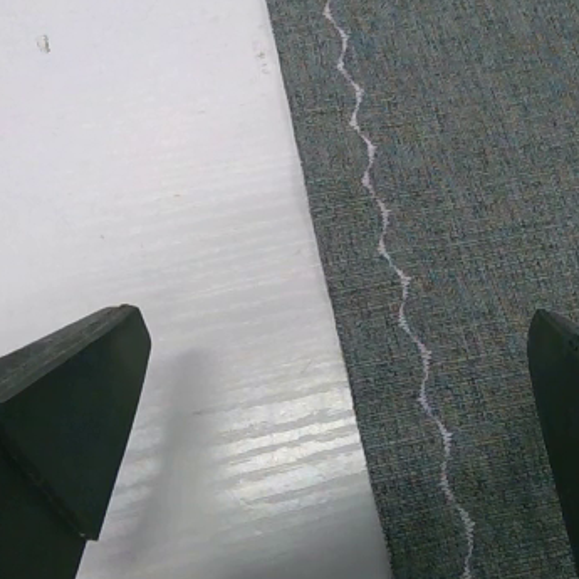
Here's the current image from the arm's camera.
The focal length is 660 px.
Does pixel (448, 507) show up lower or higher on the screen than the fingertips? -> Lower.
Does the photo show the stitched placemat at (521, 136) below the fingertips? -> No.
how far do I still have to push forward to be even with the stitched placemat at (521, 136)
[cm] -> 7.5cm.
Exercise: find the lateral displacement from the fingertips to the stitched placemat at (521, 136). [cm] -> Right: 5.5cm.
